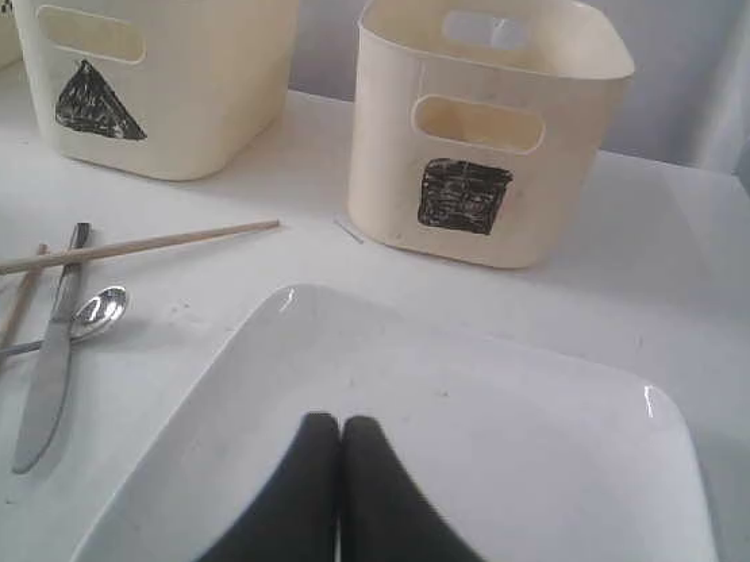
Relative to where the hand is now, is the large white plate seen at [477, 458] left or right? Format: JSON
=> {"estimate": "right"}
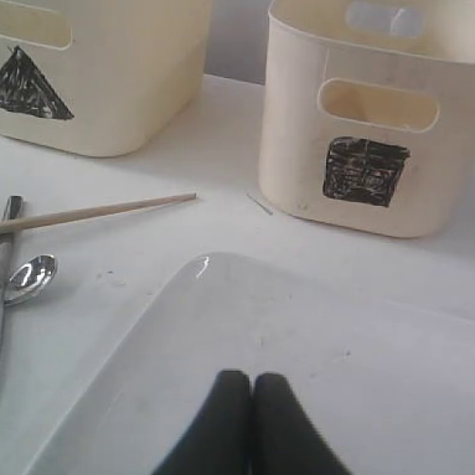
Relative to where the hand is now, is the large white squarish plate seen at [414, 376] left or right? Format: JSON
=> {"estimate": "right"}
